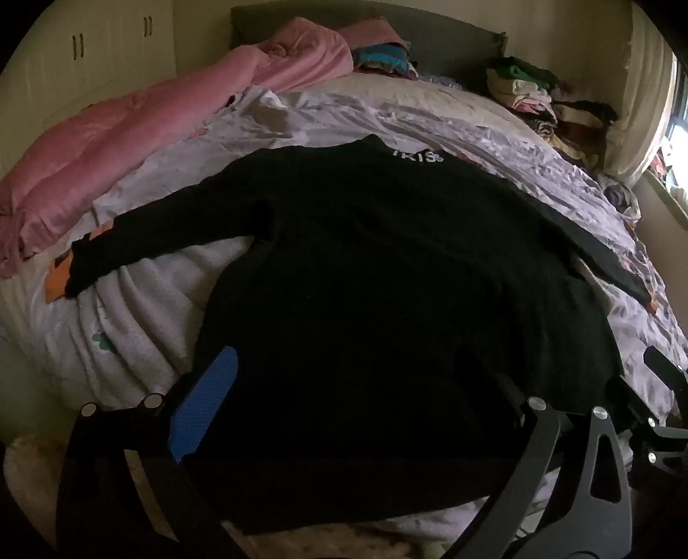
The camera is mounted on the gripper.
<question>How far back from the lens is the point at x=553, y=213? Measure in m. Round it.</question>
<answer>0.35 m.</answer>
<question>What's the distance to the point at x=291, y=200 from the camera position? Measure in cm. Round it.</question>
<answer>27 cm.</answer>
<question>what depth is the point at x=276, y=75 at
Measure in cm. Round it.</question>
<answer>71 cm.</answer>
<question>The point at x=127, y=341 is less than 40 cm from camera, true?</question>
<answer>Yes.</answer>
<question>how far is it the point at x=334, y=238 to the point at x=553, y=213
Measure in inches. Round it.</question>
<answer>16 in.</answer>
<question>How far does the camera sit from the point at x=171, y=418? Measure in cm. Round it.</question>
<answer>6 cm.</answer>
